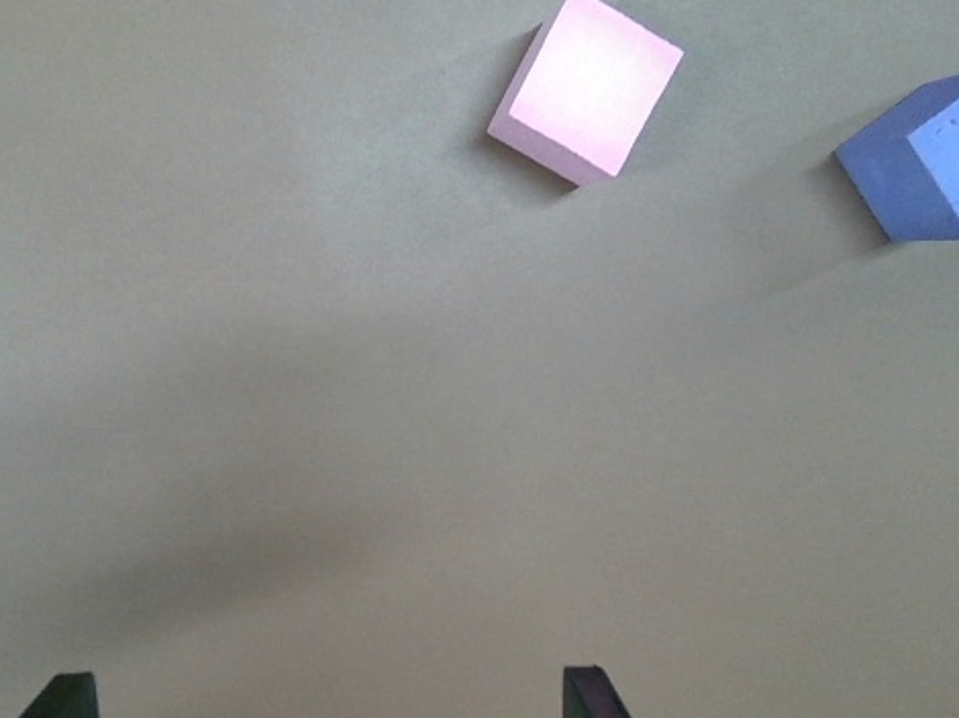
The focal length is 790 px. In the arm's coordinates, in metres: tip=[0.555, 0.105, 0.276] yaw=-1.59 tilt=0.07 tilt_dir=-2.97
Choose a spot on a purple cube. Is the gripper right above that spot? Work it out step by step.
Purple cube: at (943, 154)
Spot straight below the gripper: (355, 408)
Offset right in the picture ~ 0.279 m
Offset up in the picture ~ 0.128 m
Picture right, in the arm's axes = (cos(yaw), sin(yaw)) = (cos(-1.59), sin(-1.59)) = (-0.019, -1.000)
Picture up, in the arm's axes = (-sin(yaw), cos(yaw)) = (1.000, -0.019)
Move = offset right * picture right + offset up * picture up = 0.279 * (-0.019, -1.000) + 0.128 * (1.000, -0.019) = (0.123, -0.281) m
Goal = tip + move = (0.555, 0.105) + (0.123, -0.281) = (0.678, -0.176) m
Length of the move = sqrt(0.123**2 + (-0.281)**2) = 0.307 m
Lined up (within 0.02 m)? 0.307 >= 0.02, so no
